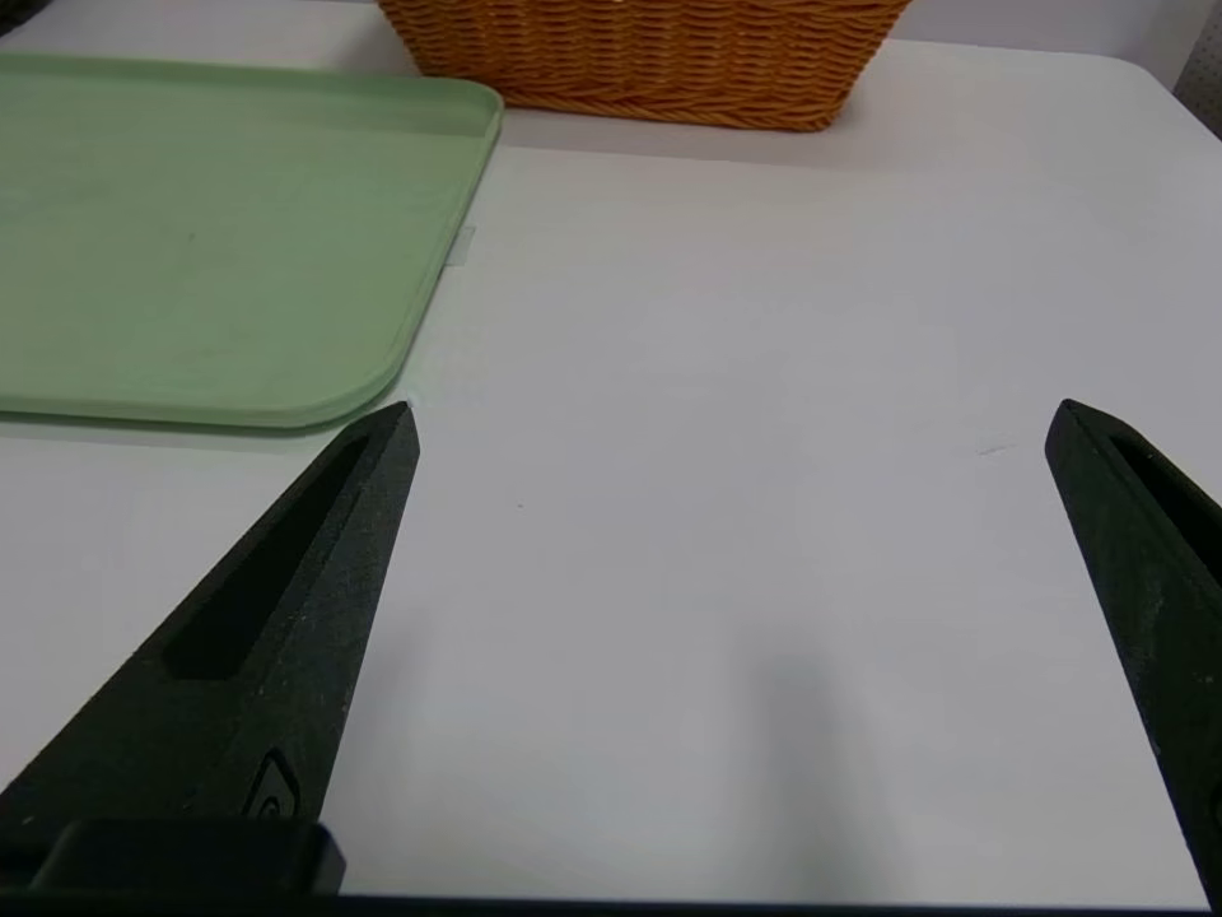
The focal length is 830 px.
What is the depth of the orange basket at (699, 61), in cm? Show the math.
Real size ≈ 22.9 cm
Edges: (418, 65), (864, 65)
Size in the image = 864 - 418 = 446 px
Distance from the camera = focal length × real size / size in the image = 830 × 22.9 / 446 = 42.6 cm
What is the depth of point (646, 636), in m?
0.214
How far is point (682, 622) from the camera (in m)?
0.217
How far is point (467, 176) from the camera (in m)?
0.380
